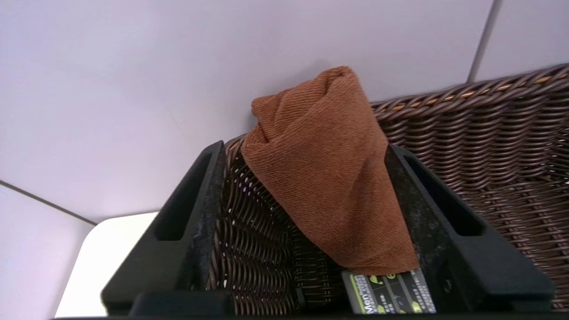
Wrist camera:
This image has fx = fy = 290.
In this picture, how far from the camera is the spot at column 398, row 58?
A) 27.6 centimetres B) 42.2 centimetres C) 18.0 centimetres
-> C
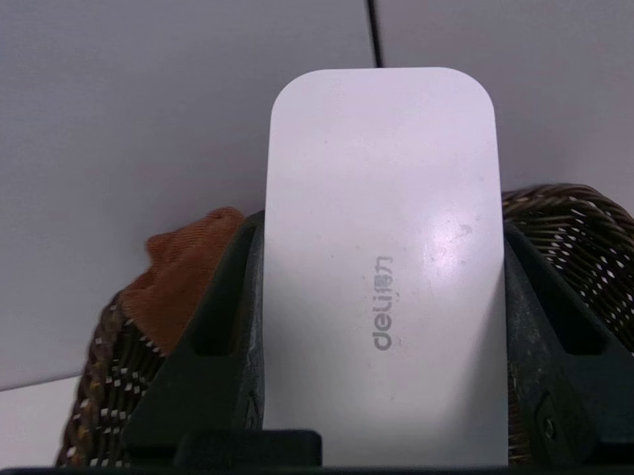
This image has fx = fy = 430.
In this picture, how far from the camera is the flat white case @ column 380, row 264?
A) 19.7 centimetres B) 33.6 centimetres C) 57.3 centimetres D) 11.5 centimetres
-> D
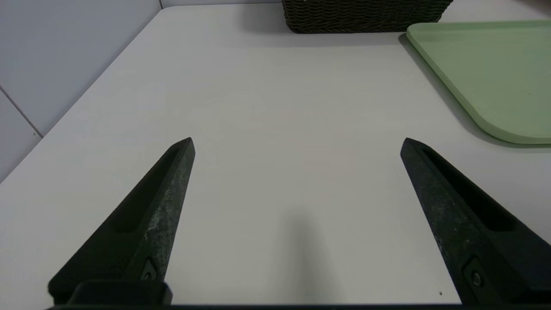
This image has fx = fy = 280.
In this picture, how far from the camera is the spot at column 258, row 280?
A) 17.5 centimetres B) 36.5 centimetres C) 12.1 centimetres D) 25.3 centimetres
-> A
